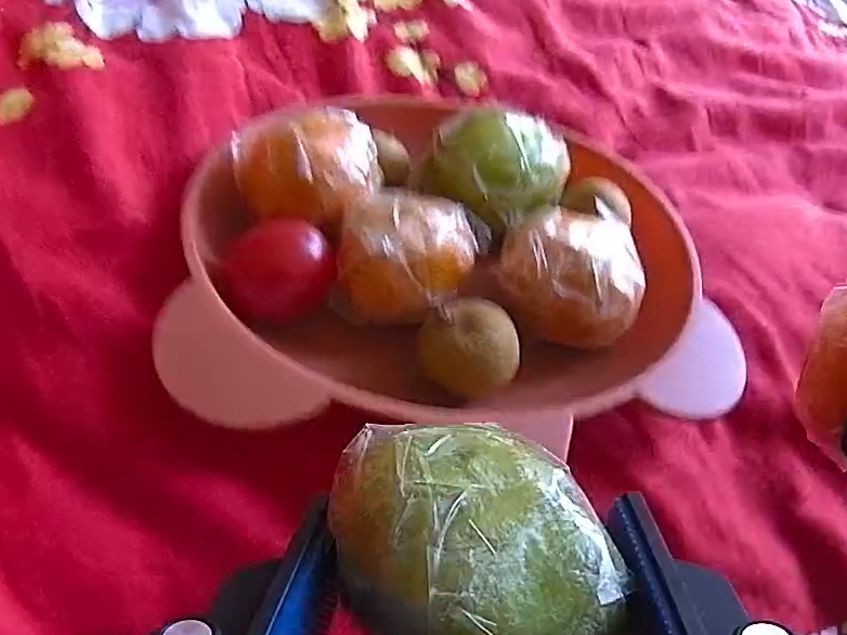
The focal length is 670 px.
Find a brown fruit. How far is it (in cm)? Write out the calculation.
Position in the image: (470, 350)
Opposite edges: (435, 313), (506, 384)
Span in pixels = sqrt((506 - 435)^2 + (384 - 313)^2) = 100 px
Real span: about 2.6 cm
Distance = focal length * real span / span in pixels = 670 * 2.6 / 100 = 17.4 cm
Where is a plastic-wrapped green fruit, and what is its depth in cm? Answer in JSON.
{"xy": [482, 575], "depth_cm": 8.8}
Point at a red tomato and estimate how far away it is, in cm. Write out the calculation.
Position in the image: (277, 272)
Opposite edges: (220, 270), (335, 270)
Span in pixels = 335 - 220 = 115 px
Real span: about 3.1 cm
Distance = focal length * real span / span in pixels = 670 * 3.1 / 115 = 18.1 cm
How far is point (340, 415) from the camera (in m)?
0.159
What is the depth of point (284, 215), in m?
0.177
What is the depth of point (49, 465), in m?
0.135
